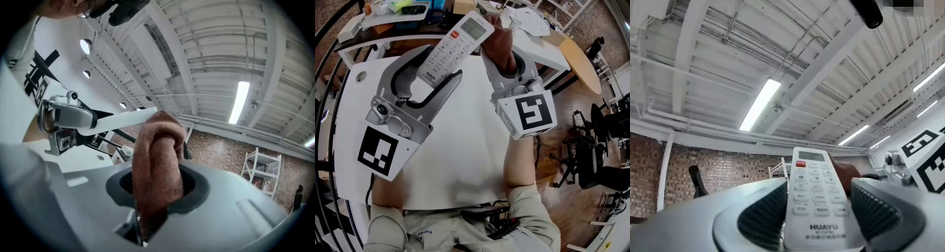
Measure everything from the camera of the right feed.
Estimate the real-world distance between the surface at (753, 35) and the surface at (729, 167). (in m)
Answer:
Approximately 2.459 meters
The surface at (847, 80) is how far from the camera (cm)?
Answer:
Approximately 252.9 centimeters
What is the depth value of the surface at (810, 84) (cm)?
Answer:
Approximately 207.9 centimeters
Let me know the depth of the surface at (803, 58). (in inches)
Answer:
Approximately 79.0 inches
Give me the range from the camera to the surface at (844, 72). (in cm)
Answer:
Approximately 234.4 centimeters
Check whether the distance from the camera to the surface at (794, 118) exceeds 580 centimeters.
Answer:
Nope
